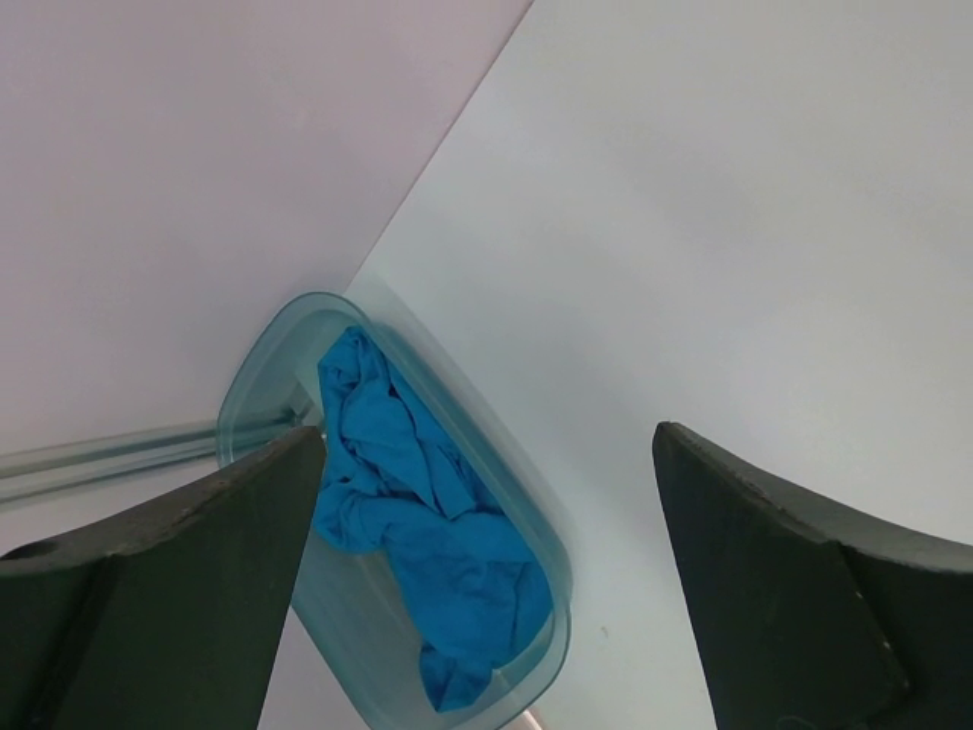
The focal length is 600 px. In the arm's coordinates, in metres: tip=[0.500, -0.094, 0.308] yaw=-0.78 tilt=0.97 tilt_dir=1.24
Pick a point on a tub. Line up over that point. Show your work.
Tub: at (548, 549)
Going straight down, the gripper lands at: (724, 377)
Offset right in the picture: about -0.107 m
Offset up in the picture: about -0.120 m
Picture right, in the arm's axes = (cos(yaw), sin(yaw)) = (cos(-0.78), sin(-0.78)) = (0.711, -0.703)
Picture up, in the arm's axes = (-sin(yaw), cos(yaw)) = (0.703, 0.711)
Move = offset right * picture right + offset up * picture up = -0.107 * (0.711, -0.703) + (-0.120) * (0.703, 0.711) = (-0.160, -0.010) m
Goal = tip + move = (0.500, -0.094) + (-0.160, -0.010) = (0.340, -0.104) m
Distance to move = sqrt((-0.160)^2 + (-0.010)^2) = 0.160 m
Lined up already (within 0.02 m)? 0.160 >= 0.02, so no
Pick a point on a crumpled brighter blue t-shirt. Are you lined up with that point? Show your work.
Crumpled brighter blue t-shirt: at (418, 533)
Going straight down, the gripper lands at: (724, 377)
Offset right in the picture: about -0.239 m
Offset up in the picture: about -0.135 m
Picture right, in the arm's axes = (cos(yaw), sin(yaw)) = (cos(-0.78), sin(-0.78)) = (0.711, -0.703)
Picture up, in the arm's axes = (-sin(yaw), cos(yaw)) = (0.703, 0.711)
Move = offset right * picture right + offset up * picture up = -0.239 * (0.711, -0.703) + (-0.135) * (0.703, 0.711) = (-0.265, 0.072) m
Goal = tip + move = (0.500, -0.094) + (-0.265, 0.072) = (0.235, -0.022) m
Distance to move = sqrt((-0.265)^2 + 0.072^2) = 0.275 m
Lined up (within 0.02 m)? 0.275 >= 0.02, so no
